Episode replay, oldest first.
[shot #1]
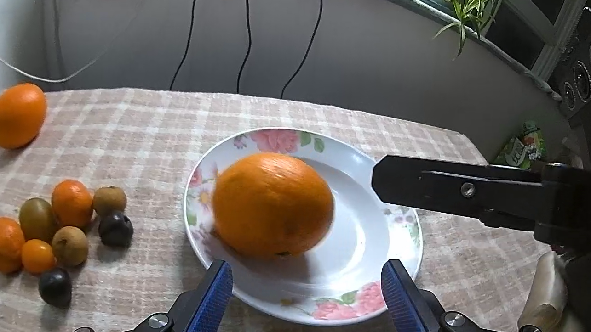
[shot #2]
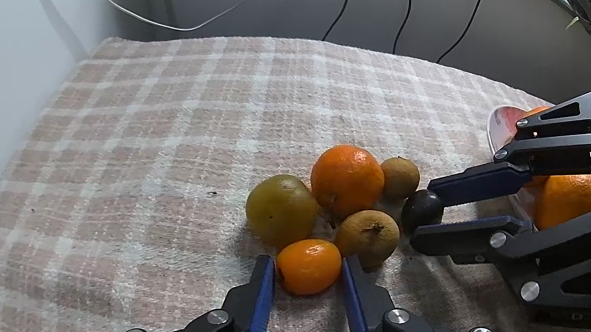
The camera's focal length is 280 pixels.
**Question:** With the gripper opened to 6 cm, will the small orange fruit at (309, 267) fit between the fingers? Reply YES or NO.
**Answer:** YES

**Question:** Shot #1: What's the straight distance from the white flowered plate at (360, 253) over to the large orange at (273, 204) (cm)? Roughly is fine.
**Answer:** 10

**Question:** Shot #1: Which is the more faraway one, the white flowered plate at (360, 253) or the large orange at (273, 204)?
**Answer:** white flowered plate

